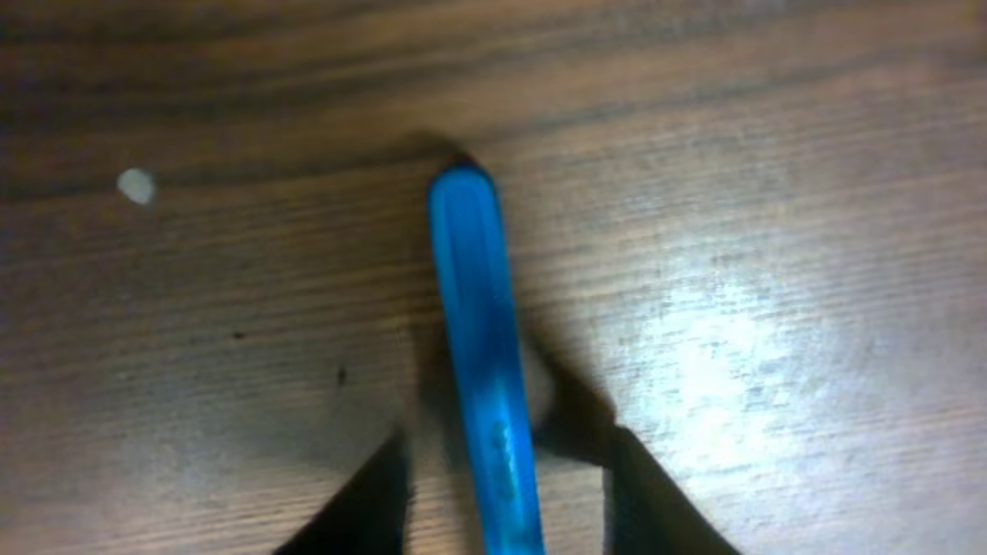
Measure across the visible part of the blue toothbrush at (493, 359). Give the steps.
True size ≈ 1.1 cm
Edges: (453, 365), (519, 356)
Size in the image = √((519 − 453)² + (365 − 356)²) = 67 px
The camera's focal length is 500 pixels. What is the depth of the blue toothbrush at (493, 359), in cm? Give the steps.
Distance = focal length × true size / size in the image = 500 × 1.1 / 67 = 8.2 cm
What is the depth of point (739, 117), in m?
0.077
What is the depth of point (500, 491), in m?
0.087
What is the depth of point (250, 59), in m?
0.070
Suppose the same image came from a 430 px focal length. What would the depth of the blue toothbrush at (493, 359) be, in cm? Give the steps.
Distance = focal length × true size / size in the image = 430 × 1.1 / 67 = 7.1 cm
